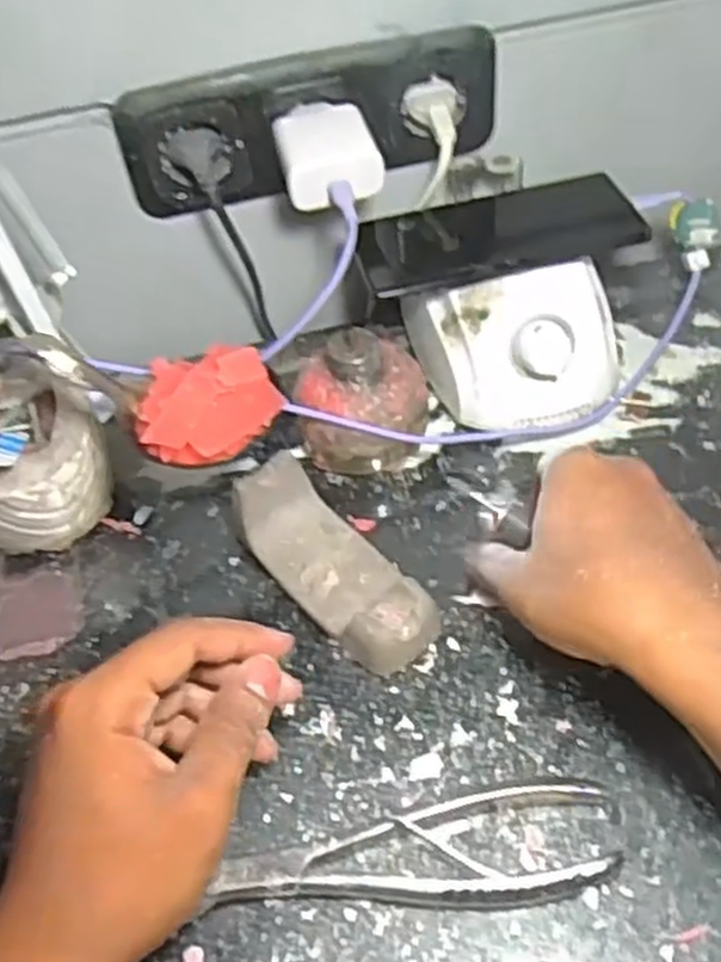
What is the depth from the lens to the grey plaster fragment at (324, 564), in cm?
46.7
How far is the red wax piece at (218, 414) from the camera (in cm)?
42.5
